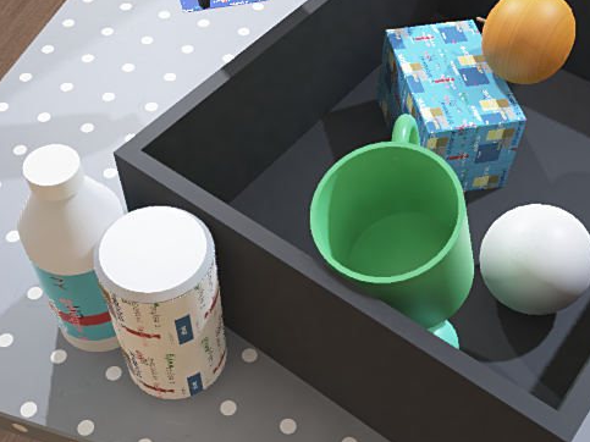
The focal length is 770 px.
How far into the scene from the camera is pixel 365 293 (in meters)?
0.406

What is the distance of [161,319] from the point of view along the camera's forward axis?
16.41 inches

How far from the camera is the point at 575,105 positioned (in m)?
0.671

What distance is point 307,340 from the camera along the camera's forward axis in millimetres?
463

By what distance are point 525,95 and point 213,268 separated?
377mm

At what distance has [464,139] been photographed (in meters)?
0.558

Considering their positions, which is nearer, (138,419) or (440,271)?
(440,271)

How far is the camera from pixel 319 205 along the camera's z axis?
1.426 feet

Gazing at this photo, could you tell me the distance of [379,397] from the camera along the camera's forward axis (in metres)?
0.450

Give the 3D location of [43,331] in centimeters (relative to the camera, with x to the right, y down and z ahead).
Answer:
(-17.2, 7.6, 52.7)

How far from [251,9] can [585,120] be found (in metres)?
0.327

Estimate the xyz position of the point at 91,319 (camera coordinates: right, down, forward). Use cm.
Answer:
(-12.9, 6.2, 48.6)

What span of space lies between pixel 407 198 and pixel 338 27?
0.178 metres

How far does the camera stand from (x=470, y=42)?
1.995 feet

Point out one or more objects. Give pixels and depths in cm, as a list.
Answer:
- ball [538, 259]: 48.5 cm
- can [164, 299]: 40.4 cm
- bottle [69, 242]: 43.3 cm

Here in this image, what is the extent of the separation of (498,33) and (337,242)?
19.8 cm
